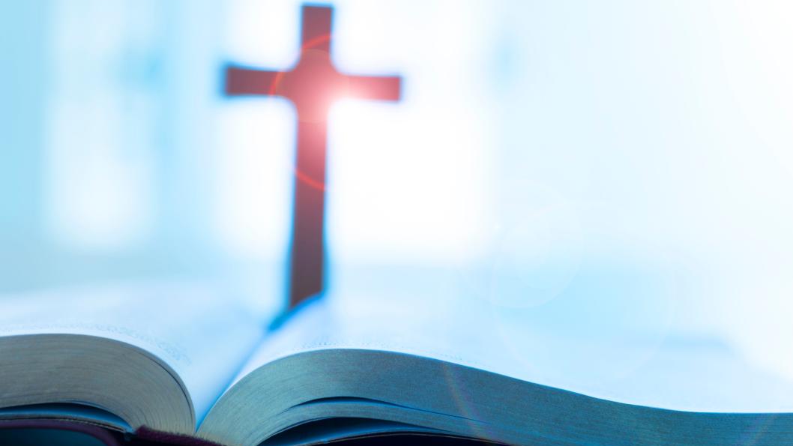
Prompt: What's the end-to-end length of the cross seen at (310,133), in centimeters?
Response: It measures roughly 11.0 cm.

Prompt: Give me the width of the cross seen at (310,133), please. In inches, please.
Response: I'd put it at 2.5 in.

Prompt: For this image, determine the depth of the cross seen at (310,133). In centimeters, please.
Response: 44.5 cm from the camera.

